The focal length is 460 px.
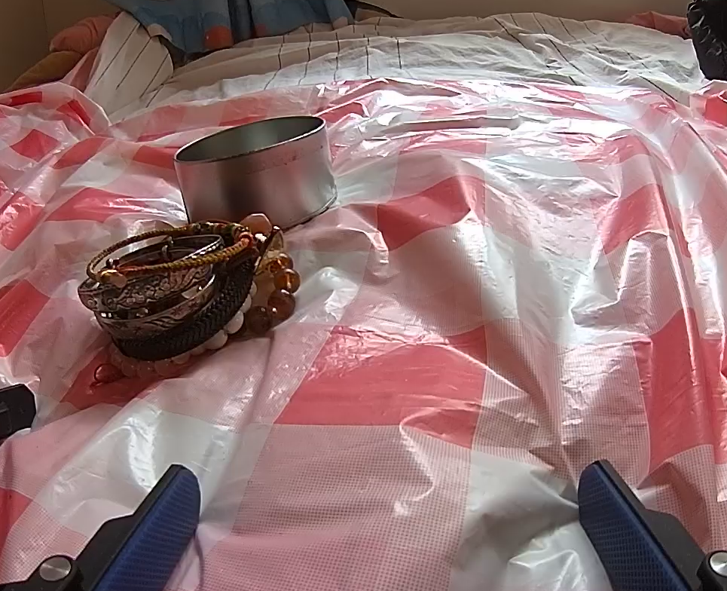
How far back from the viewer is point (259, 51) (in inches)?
31.60

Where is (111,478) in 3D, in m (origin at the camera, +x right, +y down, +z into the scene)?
(-0.074, 0.050, 0.112)

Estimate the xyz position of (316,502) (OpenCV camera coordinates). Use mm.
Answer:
(-12, 48, 101)

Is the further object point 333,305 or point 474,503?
point 333,305

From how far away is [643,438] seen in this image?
10.7 centimetres

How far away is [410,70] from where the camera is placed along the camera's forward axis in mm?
662

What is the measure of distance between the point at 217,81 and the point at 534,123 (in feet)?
2.138

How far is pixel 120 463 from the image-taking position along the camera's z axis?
0.385ft

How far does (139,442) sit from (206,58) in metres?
0.920

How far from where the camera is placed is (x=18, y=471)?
116 mm

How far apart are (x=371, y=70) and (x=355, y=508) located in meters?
0.707

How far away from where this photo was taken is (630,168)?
0.237 metres

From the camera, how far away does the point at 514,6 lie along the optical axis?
3.107 ft

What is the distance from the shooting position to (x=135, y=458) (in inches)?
4.73

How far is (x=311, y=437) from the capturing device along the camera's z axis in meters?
0.122

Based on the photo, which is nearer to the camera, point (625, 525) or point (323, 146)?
point (625, 525)

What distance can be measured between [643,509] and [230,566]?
0.091 metres

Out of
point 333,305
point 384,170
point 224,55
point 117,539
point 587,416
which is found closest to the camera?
point 117,539

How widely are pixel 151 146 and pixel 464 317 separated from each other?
31.2 centimetres

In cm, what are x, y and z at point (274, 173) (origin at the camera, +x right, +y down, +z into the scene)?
(-4.9, -6.7, 24.4)

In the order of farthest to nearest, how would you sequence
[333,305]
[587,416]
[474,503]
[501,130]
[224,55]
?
[224,55], [501,130], [333,305], [587,416], [474,503]

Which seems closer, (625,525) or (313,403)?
(625,525)

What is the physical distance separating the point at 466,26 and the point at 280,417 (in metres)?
0.952
